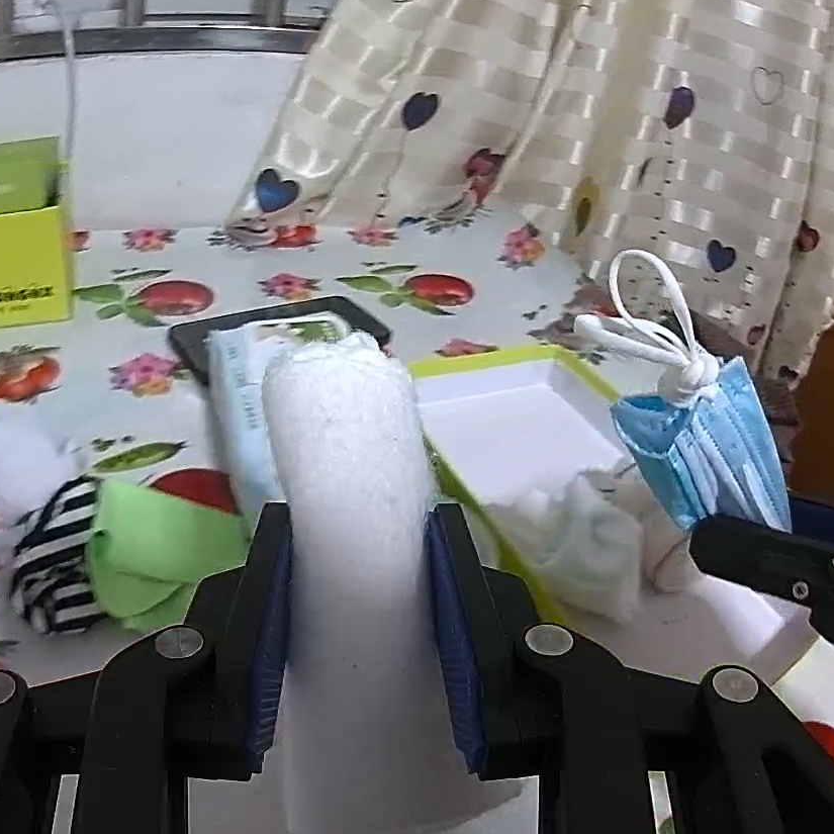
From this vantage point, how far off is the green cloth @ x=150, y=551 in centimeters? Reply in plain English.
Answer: The depth is 27.2 centimeters.
